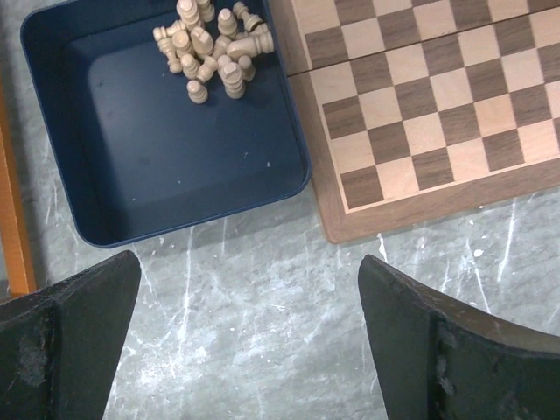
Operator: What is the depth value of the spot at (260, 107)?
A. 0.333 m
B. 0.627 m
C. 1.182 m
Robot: A
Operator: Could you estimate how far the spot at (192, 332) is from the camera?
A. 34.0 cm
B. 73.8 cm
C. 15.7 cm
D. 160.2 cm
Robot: A
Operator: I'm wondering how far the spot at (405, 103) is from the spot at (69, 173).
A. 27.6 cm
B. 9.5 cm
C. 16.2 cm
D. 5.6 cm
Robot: A
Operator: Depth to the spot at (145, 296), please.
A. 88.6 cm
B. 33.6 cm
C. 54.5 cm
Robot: B
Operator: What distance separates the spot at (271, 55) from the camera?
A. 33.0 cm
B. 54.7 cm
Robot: A
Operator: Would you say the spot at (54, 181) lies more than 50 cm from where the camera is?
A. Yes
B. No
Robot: B
